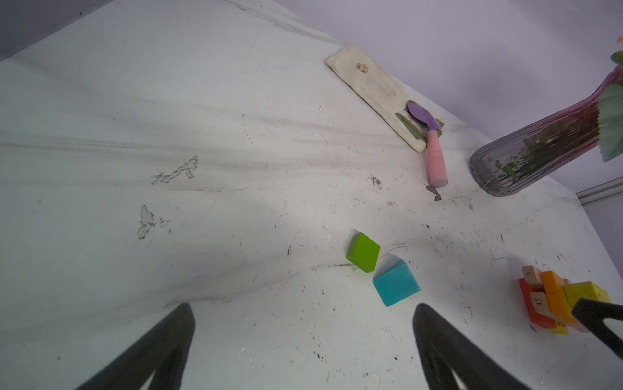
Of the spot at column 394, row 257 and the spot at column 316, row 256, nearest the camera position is the spot at column 316, row 256.
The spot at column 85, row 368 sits 13.9 centimetres from the camera.
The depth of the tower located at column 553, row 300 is 30.6 centimetres.
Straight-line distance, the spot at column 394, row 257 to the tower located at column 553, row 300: 24.5 centimetres.
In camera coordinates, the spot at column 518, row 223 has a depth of 43.7 centimetres.
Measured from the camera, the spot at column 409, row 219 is 31.6 centimetres away.
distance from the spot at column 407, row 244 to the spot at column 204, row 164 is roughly 26.7 centimetres
